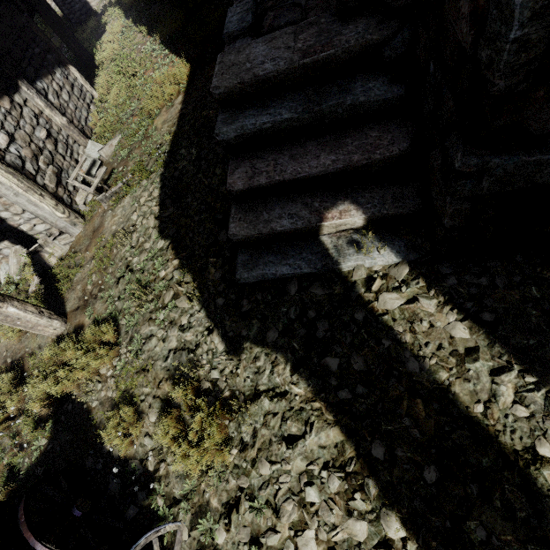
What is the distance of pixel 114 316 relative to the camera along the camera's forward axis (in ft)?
15.4

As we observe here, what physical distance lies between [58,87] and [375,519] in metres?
10.3

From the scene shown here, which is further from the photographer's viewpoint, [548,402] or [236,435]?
[236,435]

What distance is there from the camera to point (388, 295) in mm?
3105

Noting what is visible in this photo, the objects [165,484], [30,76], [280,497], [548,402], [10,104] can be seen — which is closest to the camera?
[548,402]

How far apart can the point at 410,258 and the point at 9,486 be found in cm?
657

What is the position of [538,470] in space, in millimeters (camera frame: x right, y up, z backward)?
(2088, -1546, -2254)

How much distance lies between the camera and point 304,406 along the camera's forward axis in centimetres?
308

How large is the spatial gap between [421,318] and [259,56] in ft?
12.1

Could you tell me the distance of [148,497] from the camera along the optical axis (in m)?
3.35

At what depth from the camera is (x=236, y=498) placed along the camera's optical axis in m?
3.03

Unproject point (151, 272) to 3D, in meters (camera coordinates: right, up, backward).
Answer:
(-2.09, 0.05, -4.77)

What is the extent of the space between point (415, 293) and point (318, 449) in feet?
6.28

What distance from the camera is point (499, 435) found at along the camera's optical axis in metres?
2.41

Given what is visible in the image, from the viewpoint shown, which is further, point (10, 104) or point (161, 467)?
point (10, 104)

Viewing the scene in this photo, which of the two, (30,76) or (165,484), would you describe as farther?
(30,76)

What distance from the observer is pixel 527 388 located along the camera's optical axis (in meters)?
2.44

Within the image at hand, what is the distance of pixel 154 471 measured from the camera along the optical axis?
11.4 feet

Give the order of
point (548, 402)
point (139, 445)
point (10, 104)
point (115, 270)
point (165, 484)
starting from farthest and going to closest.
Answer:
point (10, 104)
point (115, 270)
point (139, 445)
point (165, 484)
point (548, 402)

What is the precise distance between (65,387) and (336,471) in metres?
3.96

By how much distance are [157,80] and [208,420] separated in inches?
288

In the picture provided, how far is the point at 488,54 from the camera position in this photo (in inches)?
56.9

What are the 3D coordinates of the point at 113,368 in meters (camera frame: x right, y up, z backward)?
(-2.48, -1.43, -4.34)
